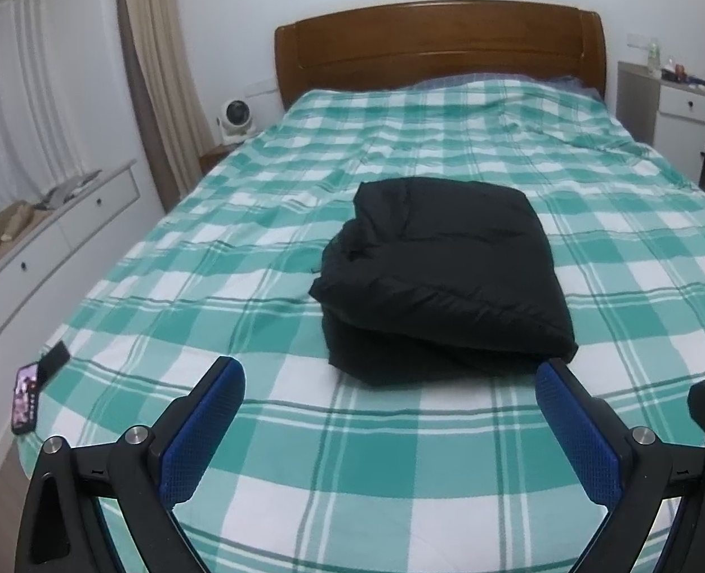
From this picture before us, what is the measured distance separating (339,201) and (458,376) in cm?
51.8

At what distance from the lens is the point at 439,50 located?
140.6 centimetres

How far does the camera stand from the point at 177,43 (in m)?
1.62

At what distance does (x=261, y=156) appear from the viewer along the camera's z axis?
116.9 cm

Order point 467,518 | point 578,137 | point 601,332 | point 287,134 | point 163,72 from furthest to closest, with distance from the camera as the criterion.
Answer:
1. point 163,72
2. point 287,134
3. point 578,137
4. point 601,332
5. point 467,518

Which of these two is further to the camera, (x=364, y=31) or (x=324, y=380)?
(x=364, y=31)

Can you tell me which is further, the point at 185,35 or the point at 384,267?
the point at 185,35

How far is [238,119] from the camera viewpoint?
5.990ft

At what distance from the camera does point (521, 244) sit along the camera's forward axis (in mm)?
349

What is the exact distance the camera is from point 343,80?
1591 mm

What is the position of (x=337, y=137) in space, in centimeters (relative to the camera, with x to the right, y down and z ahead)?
(-6.6, -55.2, 121.3)

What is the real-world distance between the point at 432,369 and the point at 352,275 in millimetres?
132

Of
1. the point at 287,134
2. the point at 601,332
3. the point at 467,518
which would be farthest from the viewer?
the point at 287,134

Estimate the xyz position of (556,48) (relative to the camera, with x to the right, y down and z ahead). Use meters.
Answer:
(1.019, -1.217, 1.234)

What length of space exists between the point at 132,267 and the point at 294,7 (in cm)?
171.4

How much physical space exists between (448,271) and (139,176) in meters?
2.14

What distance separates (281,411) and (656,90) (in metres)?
1.95

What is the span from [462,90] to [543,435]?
4.674ft

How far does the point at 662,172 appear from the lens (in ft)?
2.19

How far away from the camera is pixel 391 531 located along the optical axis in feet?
0.79

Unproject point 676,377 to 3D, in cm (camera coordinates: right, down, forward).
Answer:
(37.4, 11.8, 26.3)

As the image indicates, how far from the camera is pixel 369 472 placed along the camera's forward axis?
0.29 m

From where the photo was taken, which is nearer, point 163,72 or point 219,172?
point 219,172
